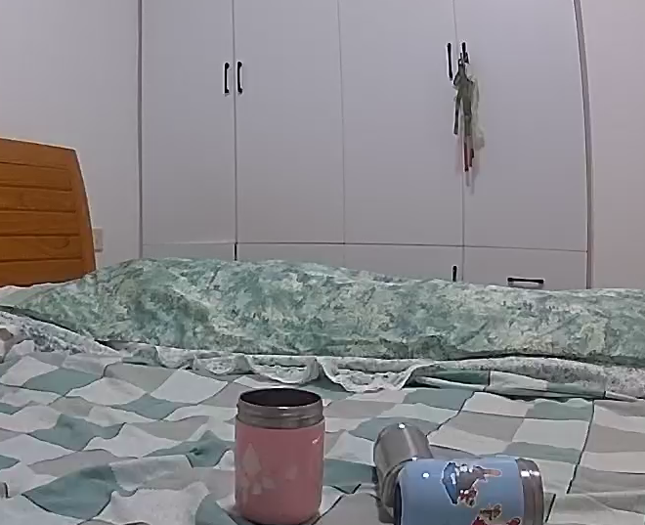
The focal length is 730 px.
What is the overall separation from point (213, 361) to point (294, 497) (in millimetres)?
711

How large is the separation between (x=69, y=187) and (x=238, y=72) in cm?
77.7

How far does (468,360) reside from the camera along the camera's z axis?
47.31 inches

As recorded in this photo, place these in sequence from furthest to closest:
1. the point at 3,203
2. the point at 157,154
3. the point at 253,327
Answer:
1. the point at 157,154
2. the point at 3,203
3. the point at 253,327

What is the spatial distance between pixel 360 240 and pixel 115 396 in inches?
59.80

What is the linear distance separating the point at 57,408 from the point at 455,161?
1721 mm

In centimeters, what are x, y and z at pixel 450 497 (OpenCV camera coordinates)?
(10.1, 17.4, 53.0)

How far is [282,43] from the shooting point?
2.600 meters

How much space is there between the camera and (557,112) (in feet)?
7.466

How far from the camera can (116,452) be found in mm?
805

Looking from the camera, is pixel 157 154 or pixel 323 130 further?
pixel 157 154

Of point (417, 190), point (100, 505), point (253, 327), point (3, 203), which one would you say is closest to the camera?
point (100, 505)

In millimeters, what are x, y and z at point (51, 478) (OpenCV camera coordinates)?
(-277, 220, 686)

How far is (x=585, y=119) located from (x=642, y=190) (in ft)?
0.938

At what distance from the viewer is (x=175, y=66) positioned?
2.757 m

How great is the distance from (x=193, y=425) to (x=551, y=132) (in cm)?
176.0

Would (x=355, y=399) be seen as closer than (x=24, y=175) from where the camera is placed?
Yes

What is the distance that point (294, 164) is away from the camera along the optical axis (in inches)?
102.12

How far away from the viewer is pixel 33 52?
225.0 cm

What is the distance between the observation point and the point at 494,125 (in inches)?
92.51

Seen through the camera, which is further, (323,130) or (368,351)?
(323,130)

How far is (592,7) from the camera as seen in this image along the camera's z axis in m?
2.219

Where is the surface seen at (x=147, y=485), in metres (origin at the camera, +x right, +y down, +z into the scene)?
(-0.166, 0.213, 0.658)
